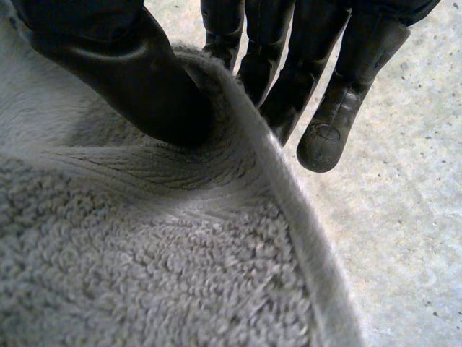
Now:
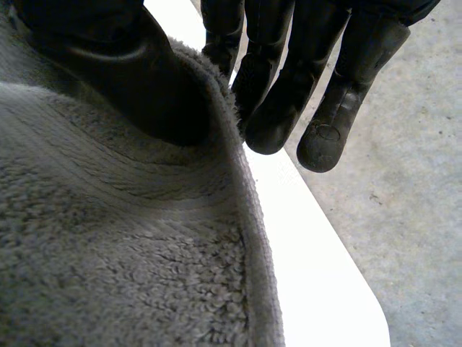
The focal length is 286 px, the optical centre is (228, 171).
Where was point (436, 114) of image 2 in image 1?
[374, 159]
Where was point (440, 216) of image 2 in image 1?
[383, 253]
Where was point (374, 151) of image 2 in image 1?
[322, 191]
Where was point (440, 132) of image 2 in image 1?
[379, 175]
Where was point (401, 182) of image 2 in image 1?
[347, 220]
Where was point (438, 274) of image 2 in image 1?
[383, 308]
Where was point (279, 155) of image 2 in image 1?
hidden
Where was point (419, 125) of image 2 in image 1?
[361, 168]
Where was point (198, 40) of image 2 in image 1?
hidden
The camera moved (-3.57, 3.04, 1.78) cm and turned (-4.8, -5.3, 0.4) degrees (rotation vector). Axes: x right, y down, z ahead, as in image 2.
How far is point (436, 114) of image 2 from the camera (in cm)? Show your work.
Match in image 1: (374, 159)
Lens distortion: small
Without the rotation = (374, 159) rotated by (4.8, 5.3, -0.4) degrees = (410, 132)
Disparity in x = 410 - 436 = -26 px
Pixels from centre = 410 - 228 = 182 px
Depth = (focal length * move right - pixels from centre * move ahead) / disparity = (286 * (-3.57) - 182 * 1.78) / (-26) = (-1021.02 - 323.96) / (-26) = -1344.98 / (-26) = 51.7 cm
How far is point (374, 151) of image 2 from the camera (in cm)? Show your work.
Match in image 1: (322, 191)
Lens distortion: small
Without the rotation = (322, 191) rotated by (4.8, 5.3, -0.4) degrees = (352, 167)
Disparity in x = 352 - 374 = -22 px
Pixels from centre = 352 - 228 = 124 px
Depth = (focal length * move right - pixels from centre * move ahead) / disparity = (286 * (-3.57) - 124 * 1.78) / (-22) = (-1021.02 - 220.72) / (-22) = -1241.74 / (-22) = 56.4 cm
